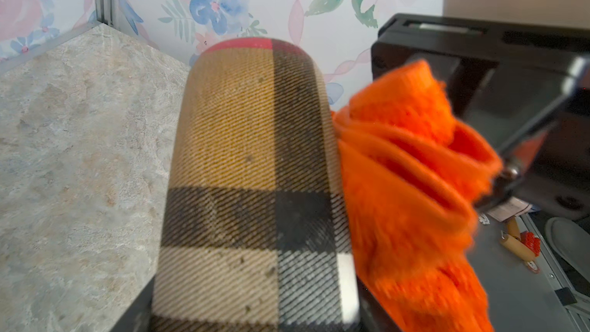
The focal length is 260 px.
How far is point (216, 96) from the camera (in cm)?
9.4
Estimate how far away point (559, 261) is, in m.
0.676
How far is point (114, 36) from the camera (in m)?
0.627
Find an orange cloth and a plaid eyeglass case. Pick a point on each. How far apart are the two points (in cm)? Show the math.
Orange cloth: pixel (402, 128), depth: about 7.9 cm
Plaid eyeglass case: pixel (255, 282), depth: about 7.0 cm
Gap across the image: about 5.9 cm
Depth gap = 7.9 - 7.0 = 0.9 cm
Total distance = sqrt(gap across the image^2 + depth gap^2) = sqrt(5.9^2 + 0.9^2) = 6.0 cm
